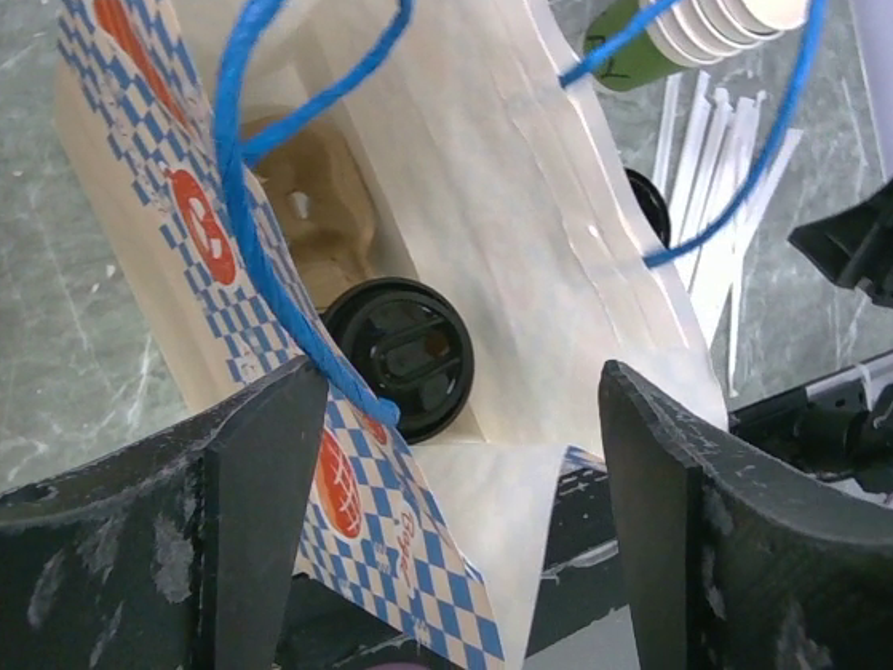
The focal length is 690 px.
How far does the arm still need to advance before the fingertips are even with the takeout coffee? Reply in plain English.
Along the gripper's pointing direction, the takeout coffee lies ahead of the fingertips by 117mm.
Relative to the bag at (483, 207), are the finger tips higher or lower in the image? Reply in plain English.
In the image, the finger tips appear lower than the bag at (483, 207).
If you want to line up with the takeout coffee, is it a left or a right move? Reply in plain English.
To bring the tool in line with the takeout coffee, nudge it left.
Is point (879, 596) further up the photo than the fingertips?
No.
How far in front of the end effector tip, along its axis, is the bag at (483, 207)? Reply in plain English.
Depth-wise, along the approach, the bag lies in front of the fingers by 165mm.
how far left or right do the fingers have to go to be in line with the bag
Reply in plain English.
Relative to the jaws, the side-to-side position of the bag is 2mm to the right.
